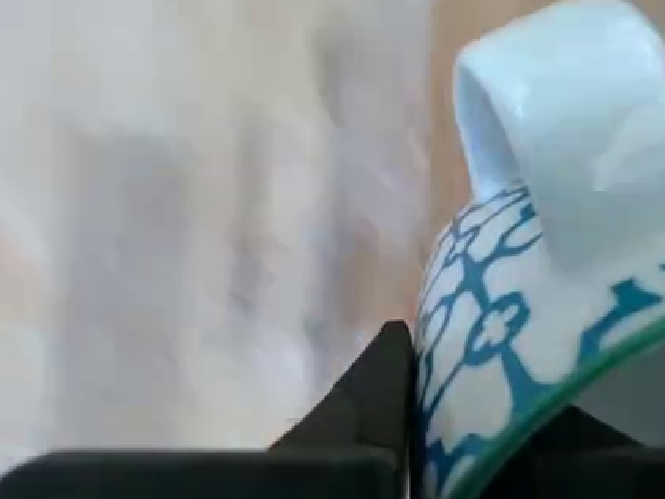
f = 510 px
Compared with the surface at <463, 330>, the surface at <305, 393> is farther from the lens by 0.13 m.
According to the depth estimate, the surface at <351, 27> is 0.22 m from the camera.
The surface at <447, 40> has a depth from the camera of 0.23 m.
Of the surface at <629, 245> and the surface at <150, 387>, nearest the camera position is the surface at <629, 245>.
